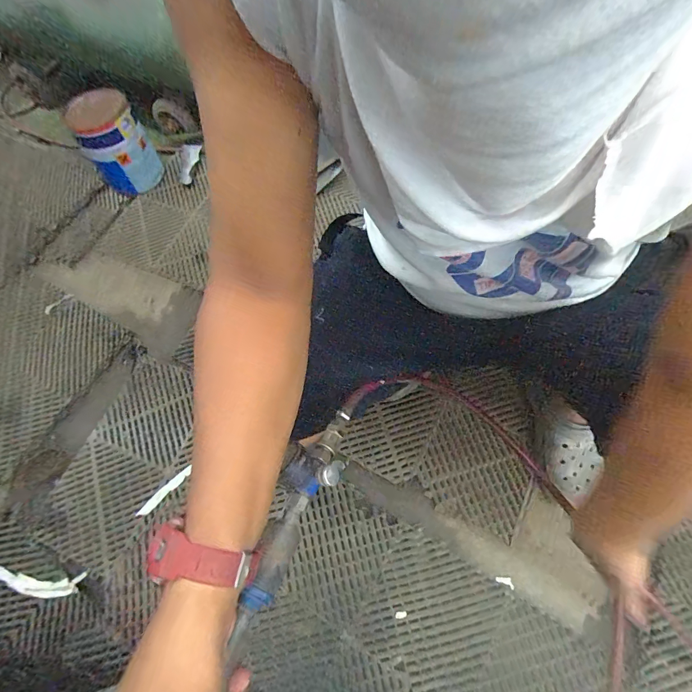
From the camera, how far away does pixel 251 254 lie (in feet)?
0.959

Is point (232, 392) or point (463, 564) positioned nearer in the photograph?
point (232, 392)

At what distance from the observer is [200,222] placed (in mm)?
1047

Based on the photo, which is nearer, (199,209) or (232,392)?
(232,392)

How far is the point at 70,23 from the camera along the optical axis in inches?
37.06

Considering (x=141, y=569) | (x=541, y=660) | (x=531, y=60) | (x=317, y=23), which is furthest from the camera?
(x=141, y=569)

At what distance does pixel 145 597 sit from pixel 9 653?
0.730 ft

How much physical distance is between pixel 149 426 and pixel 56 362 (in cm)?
28.6

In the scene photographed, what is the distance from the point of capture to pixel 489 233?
8.31 inches

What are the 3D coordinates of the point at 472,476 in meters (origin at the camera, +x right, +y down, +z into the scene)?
(0.241, 0.249, 0.711)

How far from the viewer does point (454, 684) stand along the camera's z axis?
583 millimetres

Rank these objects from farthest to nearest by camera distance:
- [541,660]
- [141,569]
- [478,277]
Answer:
[141,569] > [541,660] > [478,277]

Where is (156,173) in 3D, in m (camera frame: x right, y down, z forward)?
(-0.550, -0.503, 1.086)

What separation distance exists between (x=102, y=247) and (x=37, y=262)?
0.527 feet

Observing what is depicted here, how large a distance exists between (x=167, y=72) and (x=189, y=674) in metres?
1.415

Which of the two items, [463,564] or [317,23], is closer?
[317,23]

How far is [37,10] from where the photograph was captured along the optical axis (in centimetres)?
90.2

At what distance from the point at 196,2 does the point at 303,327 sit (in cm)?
21.9

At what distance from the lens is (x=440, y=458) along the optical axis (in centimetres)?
73.1

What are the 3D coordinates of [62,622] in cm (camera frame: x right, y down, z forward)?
(-48.5, 47.4, 63.8)

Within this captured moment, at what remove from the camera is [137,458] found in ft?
2.520

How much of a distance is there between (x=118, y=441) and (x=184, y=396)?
0.159 meters

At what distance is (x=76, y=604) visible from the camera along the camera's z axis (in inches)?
25.44
